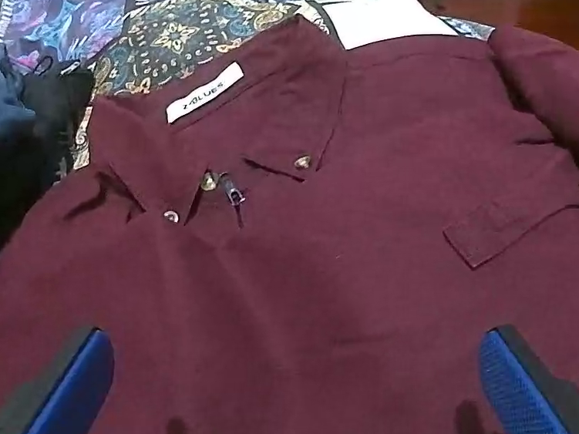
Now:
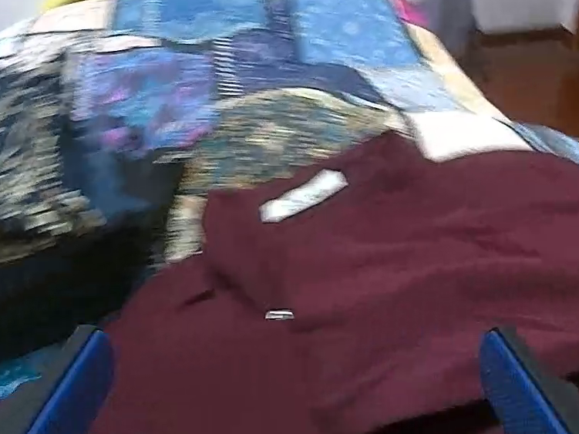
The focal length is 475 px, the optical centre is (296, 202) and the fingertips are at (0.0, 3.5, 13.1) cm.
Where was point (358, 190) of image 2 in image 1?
[260, 82]
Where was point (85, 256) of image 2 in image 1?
out of view
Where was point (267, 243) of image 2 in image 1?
[163, 143]
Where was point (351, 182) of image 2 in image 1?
[252, 73]
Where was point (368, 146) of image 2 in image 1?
[273, 35]
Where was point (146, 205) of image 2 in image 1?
[34, 113]
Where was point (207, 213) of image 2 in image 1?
[98, 114]
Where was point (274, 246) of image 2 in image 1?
[170, 146]
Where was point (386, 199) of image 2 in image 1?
[290, 89]
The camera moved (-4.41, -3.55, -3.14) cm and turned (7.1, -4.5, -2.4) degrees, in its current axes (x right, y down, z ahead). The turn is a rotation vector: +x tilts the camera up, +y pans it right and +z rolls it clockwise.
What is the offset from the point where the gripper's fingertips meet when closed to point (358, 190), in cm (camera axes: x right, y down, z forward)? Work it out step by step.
Same point in image 1: (260, 82)
Lens distortion: small
With the camera's turn undone = (260, 82) rotated by (-7.1, 4.5, 2.4) degrees = (302, 143)
Disparity in x = 302 − 358 = -56 px
Pixels from centre = 302 − 296 = 6 px
Depth = (focal length × move right − pixels from centre × move ahead) / disparity = (475 × (-4.41) − 6 × (-3.14)) / (-56) = (-2094.75 − (-18.84)) / (-56) = -2075.91 / (-56) = 37.1 cm
Right of the camera = (x − centre x) × depth / focal length = (358 − 296) × 37.1 / 475 = 4.8 cm
Down from the camera = (y − centre y) × depth / focal length = (190 − 202) × 37.1 / 475 = -0.9 cm
Offset = (right, down, depth) − fingertips = (4.8, -0.9, 37.1) − (0.0, 3.5, 13.1) = (4.8, -4.4, 24.0) cm
Is that point where the fingertips would close? no
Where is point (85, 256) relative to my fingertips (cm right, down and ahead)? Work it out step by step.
Same point in image 1: out of view, so can't triangulate
Depth by eye ≈ 32.8 cm
Right of the camera ≈ -15.8 cm
Down from the camera ≈ 4.0 cm
Offset = (right, down, depth) − fingertips = (-15.8, 4.0, 32.8) − (0.0, 3.5, 13.1) = (-15.8, 0.5, 19.7) cm
Is that point where the fingertips would close? no
